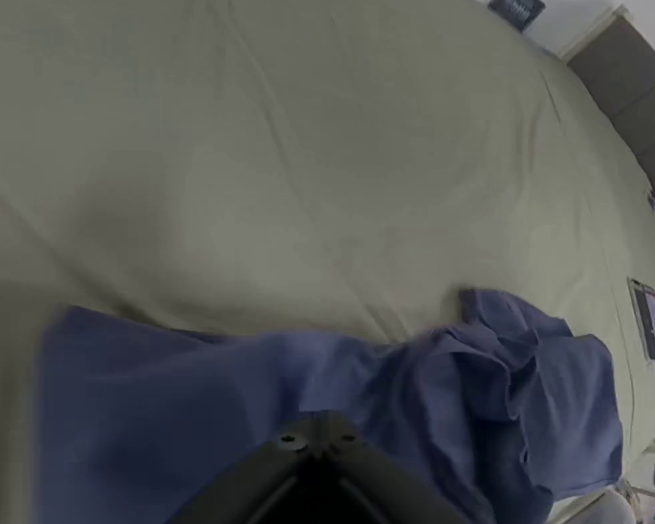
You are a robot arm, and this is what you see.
For the spot at pixel (x=396, y=267) and the spot at pixel (x=532, y=98), whose distance to the camera is larger? Reply in plain English.
For the spot at pixel (x=396, y=267) versus the spot at pixel (x=532, y=98), the deeper object is the spot at pixel (x=532, y=98).
How far into the scene is the spot at pixel (x=221, y=148), counting from the camera (cm)? Reply in plain English.
The picture puts the spot at pixel (x=221, y=148) at a depth of 18.9 centimeters.
Tell me the distance between the camera and the spot at pixel (x=297, y=96). I need it in cm. Reply in plain English.
From where the picture was taken, the spot at pixel (x=297, y=96) is about 23.4 centimeters away.
Please tell me the depth of the spot at pixel (x=88, y=88) as seen from the camera. I need it in cm. Reply in plain English.
From the viewpoint of this photo, the spot at pixel (x=88, y=88) is 16.0 centimeters away.
